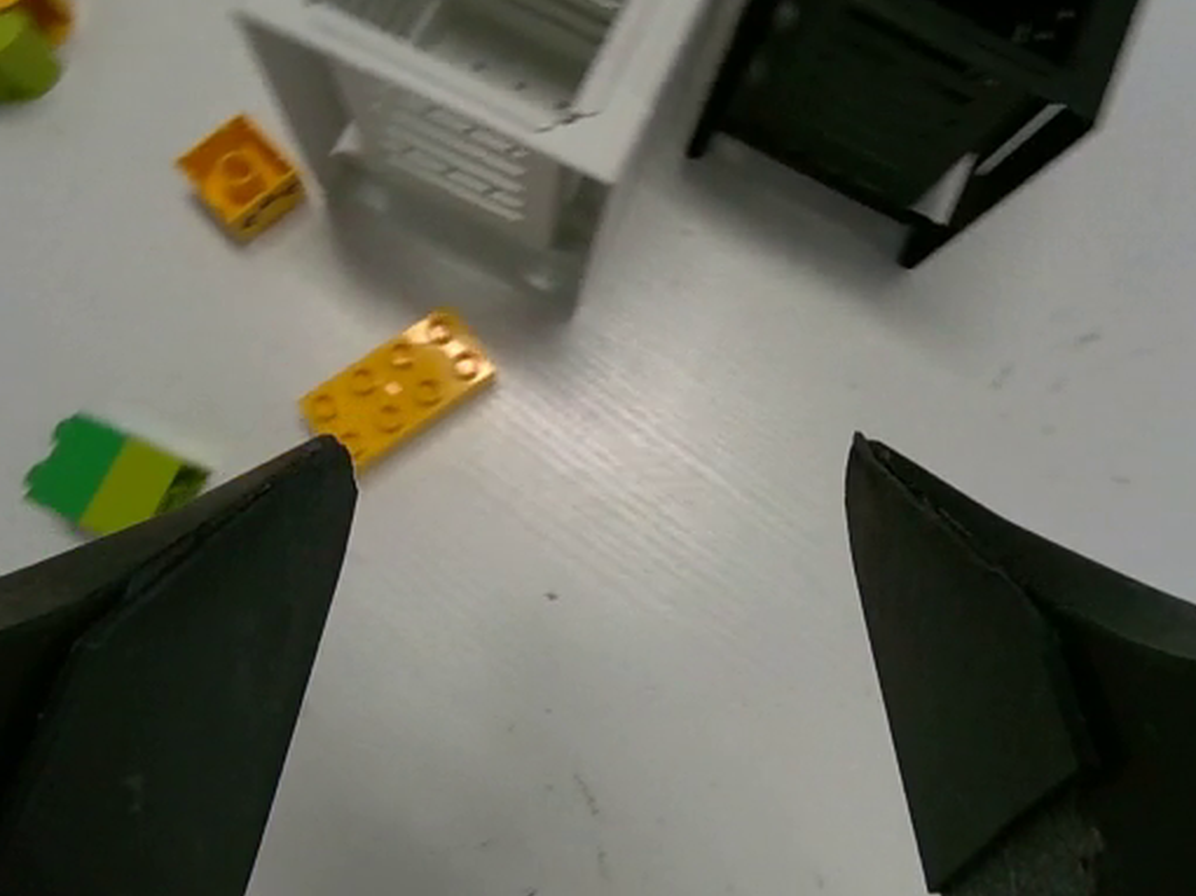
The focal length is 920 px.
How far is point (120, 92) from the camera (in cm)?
35.5
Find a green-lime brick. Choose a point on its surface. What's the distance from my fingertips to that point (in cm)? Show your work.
Where the fingertips would meet: pixel (598, 459), depth ≈ 14.9 cm
Green-lime brick: pixel (66, 478), depth ≈ 29.2 cm
Forward = object depth − fingertip depth = 29.2 − 14.9 = 14.3 cm
Right of the fingertips ≈ -17.7 cm
Down from the fingertips ≈ 2.2 cm
Distance = √(forward² + right² + down²) = √(14.3² + (-17.7)² + 2.2²) = 22.9 cm
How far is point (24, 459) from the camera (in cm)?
32.0
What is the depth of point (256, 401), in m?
0.336
